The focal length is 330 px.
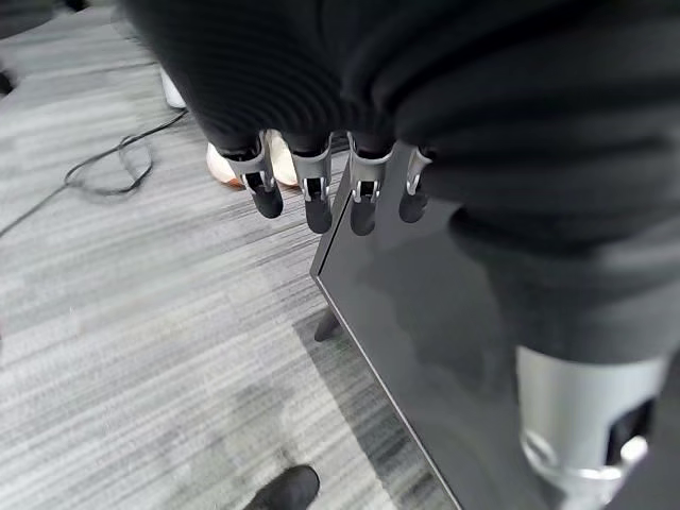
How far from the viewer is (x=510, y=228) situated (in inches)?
2.39

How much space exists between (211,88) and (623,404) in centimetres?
10.4

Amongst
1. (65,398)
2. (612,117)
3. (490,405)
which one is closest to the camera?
(612,117)

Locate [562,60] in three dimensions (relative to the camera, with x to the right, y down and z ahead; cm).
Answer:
(2.7, -2.7, 4.2)

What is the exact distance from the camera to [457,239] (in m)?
0.071

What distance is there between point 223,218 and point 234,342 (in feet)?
0.862

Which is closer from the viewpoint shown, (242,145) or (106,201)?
(242,145)

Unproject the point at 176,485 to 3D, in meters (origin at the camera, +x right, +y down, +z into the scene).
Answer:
(-0.243, 0.309, 0.485)

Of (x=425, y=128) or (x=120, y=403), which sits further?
(x=120, y=403)

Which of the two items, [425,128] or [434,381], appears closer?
[425,128]

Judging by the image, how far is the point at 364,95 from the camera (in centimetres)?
6.4

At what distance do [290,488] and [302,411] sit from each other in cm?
10.9

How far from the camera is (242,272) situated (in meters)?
0.646

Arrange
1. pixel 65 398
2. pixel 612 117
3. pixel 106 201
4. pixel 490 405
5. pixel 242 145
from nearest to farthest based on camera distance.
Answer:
pixel 612 117
pixel 242 145
pixel 490 405
pixel 65 398
pixel 106 201

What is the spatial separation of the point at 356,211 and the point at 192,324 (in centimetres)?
51.4

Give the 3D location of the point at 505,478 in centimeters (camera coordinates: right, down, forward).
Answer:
(13.0, 16.6, 26.8)

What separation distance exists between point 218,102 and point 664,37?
7.4 centimetres

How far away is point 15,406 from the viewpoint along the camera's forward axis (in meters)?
0.478

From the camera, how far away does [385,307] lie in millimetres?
327

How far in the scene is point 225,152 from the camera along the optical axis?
0.102 m

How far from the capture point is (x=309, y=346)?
0.615m

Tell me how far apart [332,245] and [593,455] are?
0.321m

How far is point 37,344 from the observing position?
52.1cm
